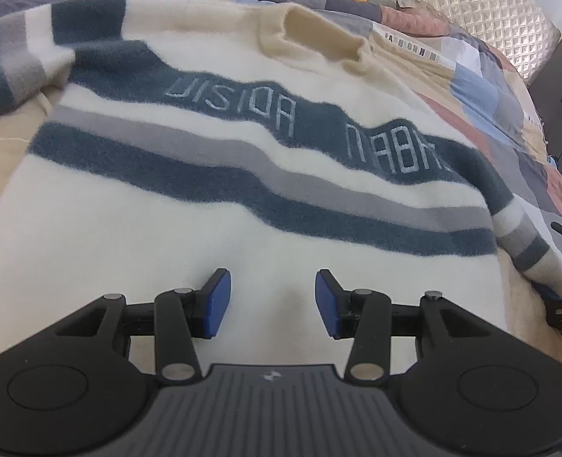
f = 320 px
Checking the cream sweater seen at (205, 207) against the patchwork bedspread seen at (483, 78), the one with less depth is the cream sweater.
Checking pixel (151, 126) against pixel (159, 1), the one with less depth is pixel (151, 126).
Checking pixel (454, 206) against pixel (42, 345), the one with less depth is pixel (42, 345).
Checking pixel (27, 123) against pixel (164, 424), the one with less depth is pixel (164, 424).
